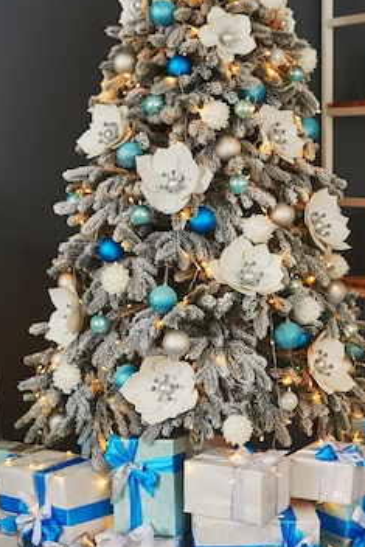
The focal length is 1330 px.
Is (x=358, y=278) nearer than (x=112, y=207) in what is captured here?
No

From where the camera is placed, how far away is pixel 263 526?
11.8 ft

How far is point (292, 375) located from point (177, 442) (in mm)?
392

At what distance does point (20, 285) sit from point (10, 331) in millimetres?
167

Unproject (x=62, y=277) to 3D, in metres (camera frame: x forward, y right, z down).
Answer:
(4.00, -0.36, 0.01)

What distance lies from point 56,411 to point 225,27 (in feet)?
4.11

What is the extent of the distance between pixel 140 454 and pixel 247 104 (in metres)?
1.04

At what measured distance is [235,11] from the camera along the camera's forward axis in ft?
12.7

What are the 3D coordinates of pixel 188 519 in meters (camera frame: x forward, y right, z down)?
(3.82, 0.02, 0.71)

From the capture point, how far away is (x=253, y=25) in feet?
12.7

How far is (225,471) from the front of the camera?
361 centimetres

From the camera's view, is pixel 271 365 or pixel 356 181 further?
pixel 356 181

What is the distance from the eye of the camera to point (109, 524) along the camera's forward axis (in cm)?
392

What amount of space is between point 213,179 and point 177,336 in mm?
490

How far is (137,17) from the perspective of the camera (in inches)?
156

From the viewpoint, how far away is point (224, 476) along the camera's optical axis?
11.9ft

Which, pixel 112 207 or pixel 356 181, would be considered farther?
pixel 356 181

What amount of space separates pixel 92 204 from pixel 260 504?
1011mm

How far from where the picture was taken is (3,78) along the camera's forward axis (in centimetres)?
457

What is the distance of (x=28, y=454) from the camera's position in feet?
13.3

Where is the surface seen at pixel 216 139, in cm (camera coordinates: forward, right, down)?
(385, 10, -39)
